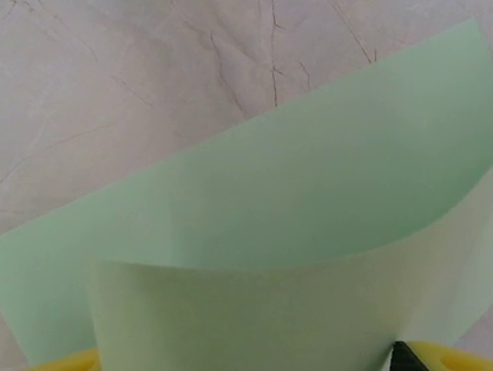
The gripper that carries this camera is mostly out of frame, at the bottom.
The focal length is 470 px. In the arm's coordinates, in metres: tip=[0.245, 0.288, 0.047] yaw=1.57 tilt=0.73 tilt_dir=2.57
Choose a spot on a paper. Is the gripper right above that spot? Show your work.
Paper: pixel (354, 221)
Spot straight below the gripper: (207, 337)
Offset right in the image ≈ 0.049 m
Offset up in the image ≈ 0.032 m
Image right, in the arm's axes = (cos(yaw), sin(yaw)) = (cos(1.57), sin(1.57)) = (0.001, 1.000)
Image up, in the arm's axes = (-sin(yaw), cos(yaw)) = (-1.000, 0.001)
Move = offset right × image right + offset up × image up = 0.049 × (0.001, 1.000) + 0.032 × (-1.000, 0.001) = (-0.032, 0.049) m
Goal = tip + move = (0.245, 0.288) + (-0.032, 0.049) = (0.213, 0.337) m
Length of the move = √((-0.032)² + 0.049²) = 0.059 m
Lined up (within 0.02 m)? 0.059 ≥ 0.02, so no
